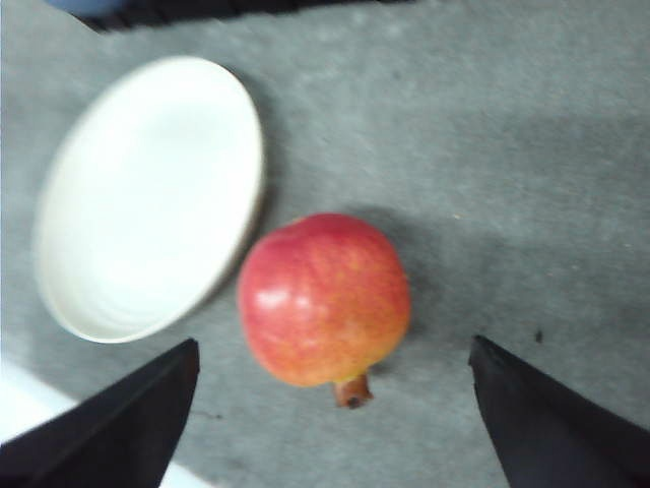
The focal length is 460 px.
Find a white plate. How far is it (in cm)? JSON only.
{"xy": [152, 192], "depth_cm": 33.6}
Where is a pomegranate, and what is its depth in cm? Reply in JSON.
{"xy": [323, 300], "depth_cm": 17.6}
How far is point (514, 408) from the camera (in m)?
0.10
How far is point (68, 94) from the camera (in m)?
0.42
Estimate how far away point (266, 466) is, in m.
0.24
